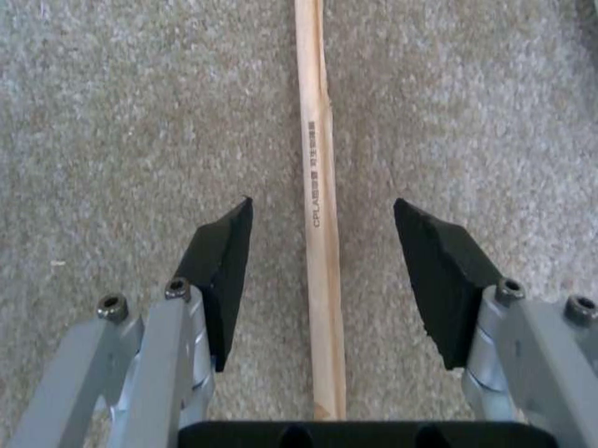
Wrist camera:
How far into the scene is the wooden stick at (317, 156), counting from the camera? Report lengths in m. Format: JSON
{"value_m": 0.135}

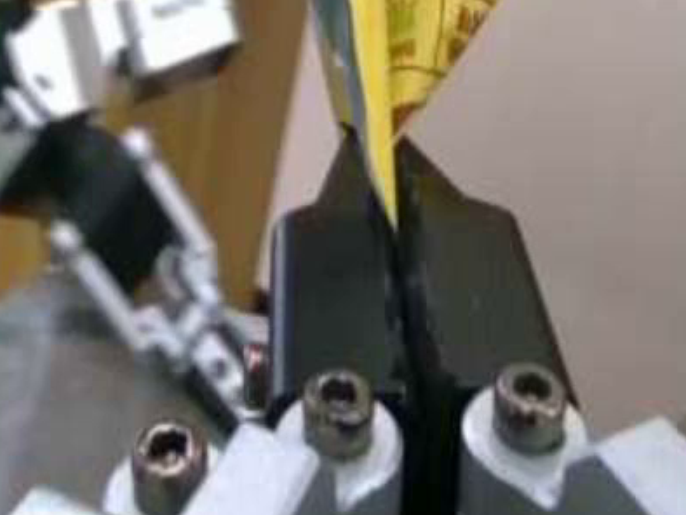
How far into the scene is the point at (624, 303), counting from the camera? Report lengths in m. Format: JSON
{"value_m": 1.011}

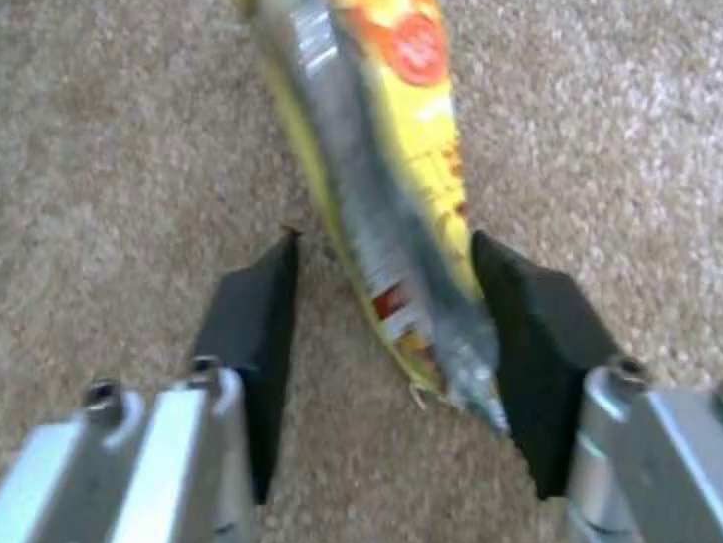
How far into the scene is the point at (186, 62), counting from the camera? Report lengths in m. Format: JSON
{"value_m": 0.155}

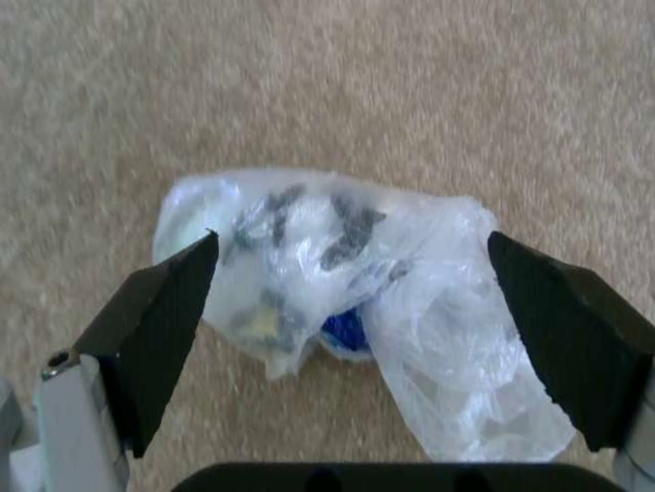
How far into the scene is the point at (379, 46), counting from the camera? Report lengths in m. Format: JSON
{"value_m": 0.238}

